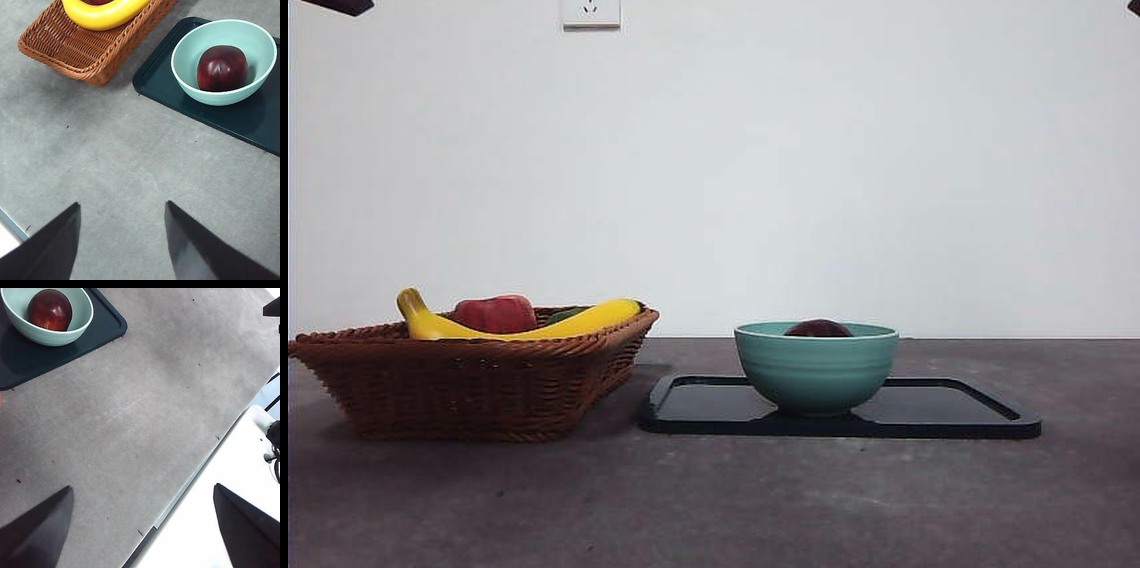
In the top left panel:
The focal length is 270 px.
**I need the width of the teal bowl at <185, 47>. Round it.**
0.12 meters.

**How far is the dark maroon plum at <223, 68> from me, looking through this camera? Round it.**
0.33 meters.

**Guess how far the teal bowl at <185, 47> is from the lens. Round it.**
0.37 meters.

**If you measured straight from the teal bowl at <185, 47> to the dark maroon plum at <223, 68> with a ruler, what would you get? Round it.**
0.07 meters.

